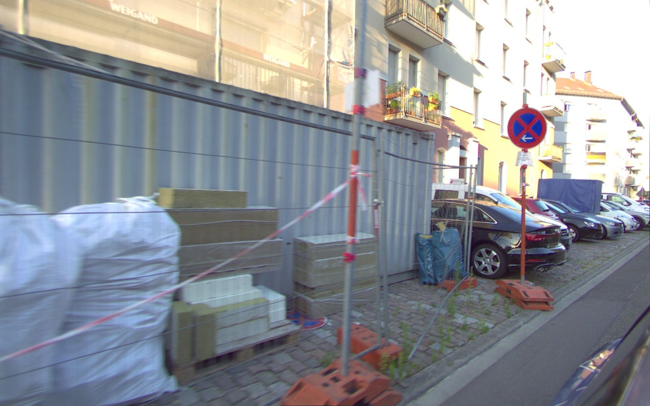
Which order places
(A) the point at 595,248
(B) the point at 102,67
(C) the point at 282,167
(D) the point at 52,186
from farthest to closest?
1. (A) the point at 595,248
2. (C) the point at 282,167
3. (D) the point at 52,186
4. (B) the point at 102,67

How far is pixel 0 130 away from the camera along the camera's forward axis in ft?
8.15

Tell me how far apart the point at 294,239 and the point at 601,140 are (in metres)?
59.7

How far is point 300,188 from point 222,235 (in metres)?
1.40

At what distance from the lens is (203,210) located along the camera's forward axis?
3.04 m

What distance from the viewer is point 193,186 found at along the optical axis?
3398 millimetres

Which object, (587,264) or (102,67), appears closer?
(102,67)

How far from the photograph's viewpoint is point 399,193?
222 inches

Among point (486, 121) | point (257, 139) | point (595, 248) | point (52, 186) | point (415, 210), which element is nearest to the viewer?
point (52, 186)

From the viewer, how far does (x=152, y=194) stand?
10.3 ft

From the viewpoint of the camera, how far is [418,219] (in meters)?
6.07

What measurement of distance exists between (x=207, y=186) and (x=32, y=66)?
5.29 ft

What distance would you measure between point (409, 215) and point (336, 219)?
1726 mm

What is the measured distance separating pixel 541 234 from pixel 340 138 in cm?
397

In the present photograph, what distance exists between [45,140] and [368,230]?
396cm

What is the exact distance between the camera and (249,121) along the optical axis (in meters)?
3.75

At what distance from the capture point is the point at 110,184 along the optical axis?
2962mm

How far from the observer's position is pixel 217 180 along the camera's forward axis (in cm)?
358

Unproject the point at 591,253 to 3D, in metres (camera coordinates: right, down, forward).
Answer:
(7.48, 1.43, 9.26)

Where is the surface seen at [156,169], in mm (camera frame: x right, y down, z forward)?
(-1547, -268, 3179)

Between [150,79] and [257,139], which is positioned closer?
[150,79]

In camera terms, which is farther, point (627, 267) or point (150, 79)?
point (627, 267)

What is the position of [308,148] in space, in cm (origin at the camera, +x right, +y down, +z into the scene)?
(-15, -63, 435)
